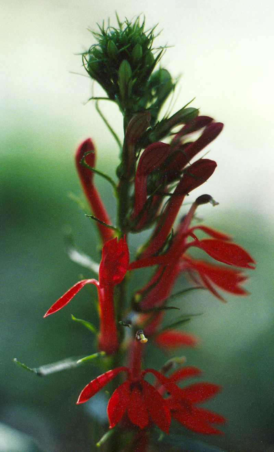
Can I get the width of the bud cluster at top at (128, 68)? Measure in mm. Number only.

17

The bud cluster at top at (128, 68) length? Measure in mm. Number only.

24

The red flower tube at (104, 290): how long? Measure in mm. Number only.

25

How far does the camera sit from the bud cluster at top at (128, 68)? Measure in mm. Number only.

114

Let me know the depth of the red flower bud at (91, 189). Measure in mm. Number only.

137

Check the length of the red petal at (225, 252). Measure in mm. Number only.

15

